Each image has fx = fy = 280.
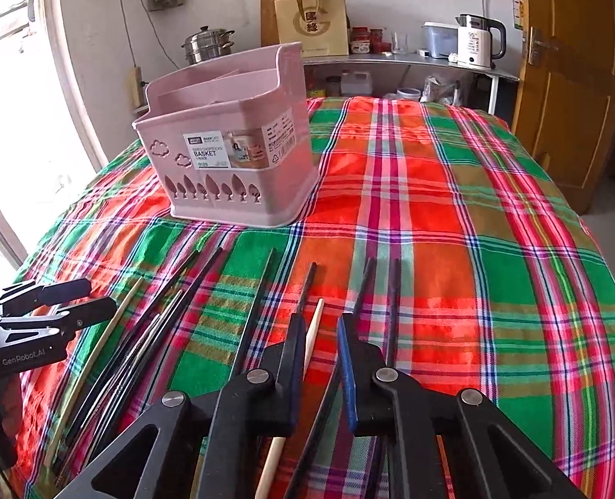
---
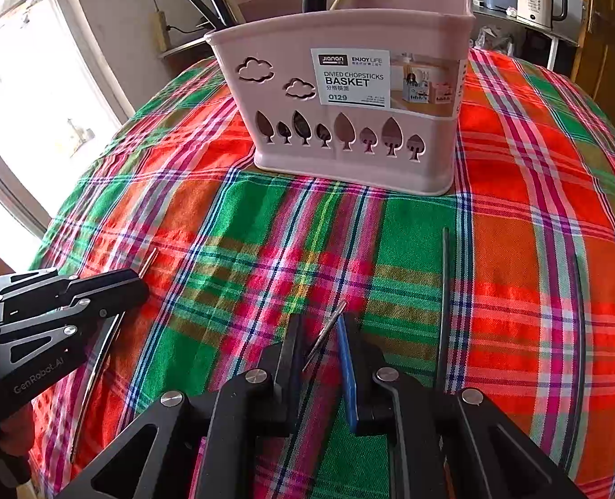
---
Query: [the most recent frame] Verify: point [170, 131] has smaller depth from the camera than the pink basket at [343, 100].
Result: No.
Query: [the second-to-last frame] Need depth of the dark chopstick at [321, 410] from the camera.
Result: About 12.5 cm.
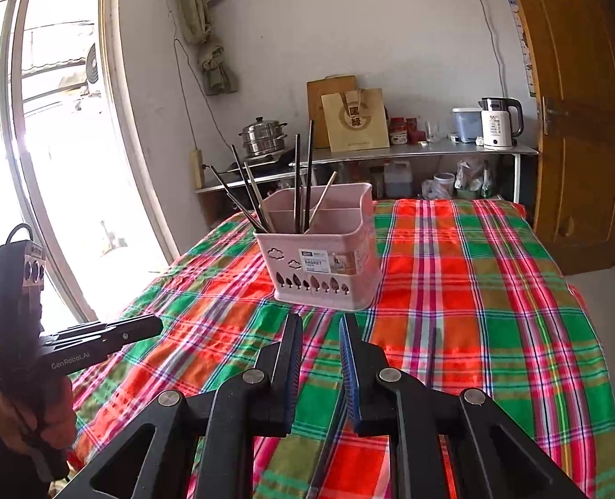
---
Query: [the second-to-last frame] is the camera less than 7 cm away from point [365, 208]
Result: No.
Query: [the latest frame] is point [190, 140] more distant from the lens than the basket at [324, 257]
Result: Yes.
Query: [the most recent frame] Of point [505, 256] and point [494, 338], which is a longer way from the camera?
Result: Point [505, 256].
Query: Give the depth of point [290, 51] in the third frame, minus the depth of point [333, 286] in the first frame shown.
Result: 124.0 cm.
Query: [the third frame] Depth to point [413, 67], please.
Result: About 124.5 cm.
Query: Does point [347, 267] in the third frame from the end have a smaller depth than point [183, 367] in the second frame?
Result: No.
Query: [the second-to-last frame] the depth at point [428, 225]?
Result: About 14.3 cm.
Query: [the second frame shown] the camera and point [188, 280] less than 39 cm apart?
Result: Yes.
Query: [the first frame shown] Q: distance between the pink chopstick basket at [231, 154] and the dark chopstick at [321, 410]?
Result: About 17.9 cm.
